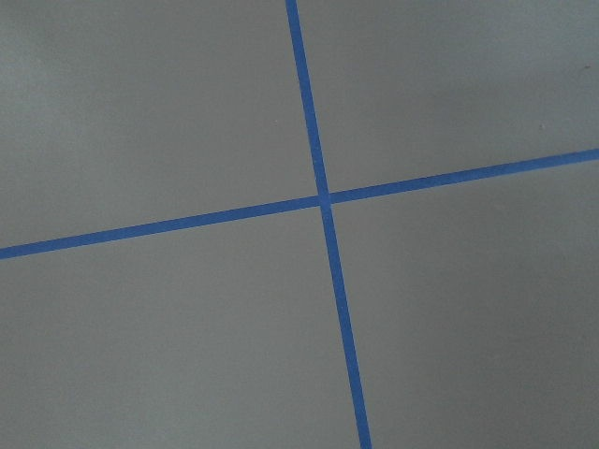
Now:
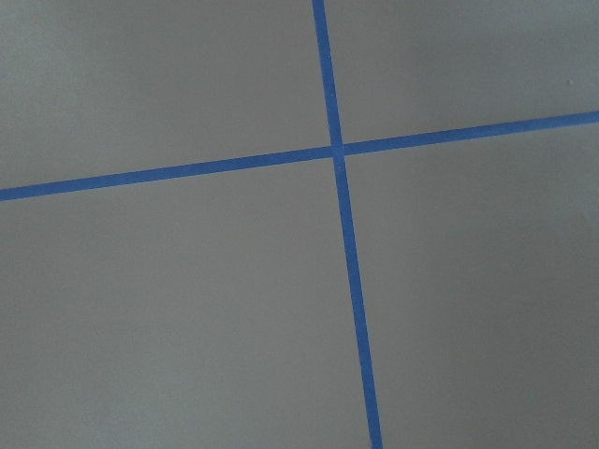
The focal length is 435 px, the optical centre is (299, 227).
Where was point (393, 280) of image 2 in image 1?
[382, 321]
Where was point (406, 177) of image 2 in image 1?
[390, 222]
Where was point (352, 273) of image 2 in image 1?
[342, 316]
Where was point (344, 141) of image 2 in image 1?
[330, 191]
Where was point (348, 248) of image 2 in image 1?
[338, 292]
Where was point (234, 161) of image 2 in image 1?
[227, 213]
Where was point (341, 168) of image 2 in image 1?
[328, 216]
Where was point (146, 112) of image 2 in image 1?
[144, 170]
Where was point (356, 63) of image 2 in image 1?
[338, 117]
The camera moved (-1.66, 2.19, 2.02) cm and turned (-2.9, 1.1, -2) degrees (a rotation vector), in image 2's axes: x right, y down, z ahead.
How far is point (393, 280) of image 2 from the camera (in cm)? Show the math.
In image 1: (382, 321)
Lens distortion: small
With the camera's turn undone = (382, 321) rotated by (2.9, -1.1, 2) degrees = (370, 301)
Parallax in x = 370 - 393 = -23 px
Pixels from centre = 370 - 299 = 71 px
Depth = (focal length * move right - pixels from centre * move ahead) / parallax = (435 * (-1.66) - 71 * 2.02) / (-23) = (-722.1 - 143.42) / (-23) = -865.52 / (-23) = 37.6 cm
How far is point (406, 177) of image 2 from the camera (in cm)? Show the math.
In image 1: (390, 222)
Lens distortion: small
With the camera's turn undone = (390, 222) rotated by (2.9, -1.1, 2) degrees = (382, 203)
Parallax in y = 203 - 177 = 26 px
Pixels from centre = 203 - 227 = -24 px
Depth = (focal length * move down - pixels from centre * move ahead) / parallax = (435 * 2.19 - (-24) * 2.02) / 26 = (952.65 - (-48.48)) / 26 = 1001.13 / 26 = 38.5 cm
